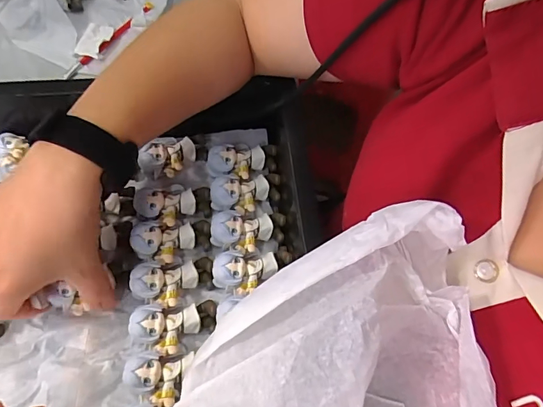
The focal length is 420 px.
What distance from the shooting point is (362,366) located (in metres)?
0.190

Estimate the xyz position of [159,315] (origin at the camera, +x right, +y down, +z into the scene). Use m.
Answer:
(-0.081, 0.081, 0.305)

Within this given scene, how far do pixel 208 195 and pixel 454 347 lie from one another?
22.6 cm

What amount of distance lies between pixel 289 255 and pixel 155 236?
108mm

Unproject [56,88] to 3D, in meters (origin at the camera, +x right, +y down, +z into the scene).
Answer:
(-0.181, -0.097, 0.355)

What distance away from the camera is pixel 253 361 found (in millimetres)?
200

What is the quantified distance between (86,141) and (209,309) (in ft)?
0.490

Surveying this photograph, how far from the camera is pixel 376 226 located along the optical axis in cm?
21.1

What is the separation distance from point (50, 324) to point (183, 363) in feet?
0.356

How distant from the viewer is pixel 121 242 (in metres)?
0.355

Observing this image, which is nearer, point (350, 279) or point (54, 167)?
point (350, 279)

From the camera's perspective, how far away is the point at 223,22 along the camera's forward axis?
1.027 ft

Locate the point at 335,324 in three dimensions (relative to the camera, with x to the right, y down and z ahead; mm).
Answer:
(30, 57, 197)

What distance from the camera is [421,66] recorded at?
247 mm

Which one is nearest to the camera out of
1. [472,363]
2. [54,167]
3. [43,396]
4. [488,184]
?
[472,363]

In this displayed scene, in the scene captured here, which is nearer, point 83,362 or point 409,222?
point 409,222

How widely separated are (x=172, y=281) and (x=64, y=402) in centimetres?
10.7

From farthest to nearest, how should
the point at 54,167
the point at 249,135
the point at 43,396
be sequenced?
the point at 249,135 → the point at 43,396 → the point at 54,167

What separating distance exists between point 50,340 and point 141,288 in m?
0.077

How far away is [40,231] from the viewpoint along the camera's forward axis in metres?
0.247

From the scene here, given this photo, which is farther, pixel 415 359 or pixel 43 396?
pixel 43 396

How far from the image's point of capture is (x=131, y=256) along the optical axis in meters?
0.348

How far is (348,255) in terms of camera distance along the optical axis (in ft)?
0.674
